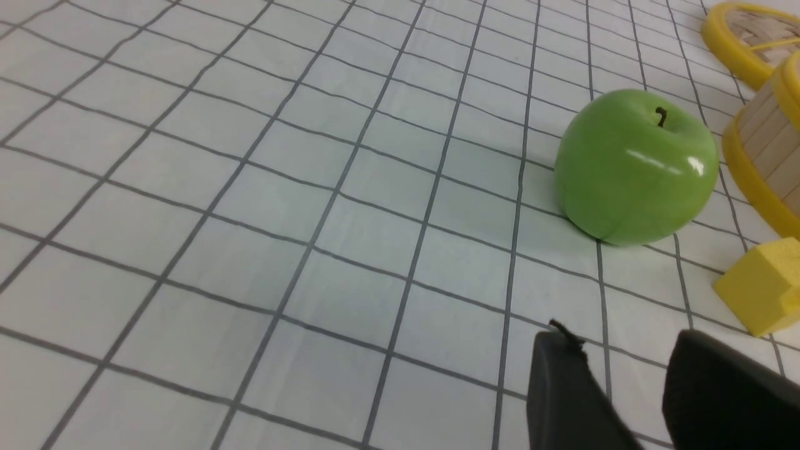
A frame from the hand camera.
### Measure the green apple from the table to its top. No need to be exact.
About 70 mm.

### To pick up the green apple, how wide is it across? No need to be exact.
About 78 mm.

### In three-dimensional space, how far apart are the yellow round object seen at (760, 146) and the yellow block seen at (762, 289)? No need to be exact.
About 146 mm.

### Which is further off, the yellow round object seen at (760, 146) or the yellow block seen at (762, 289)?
The yellow round object.

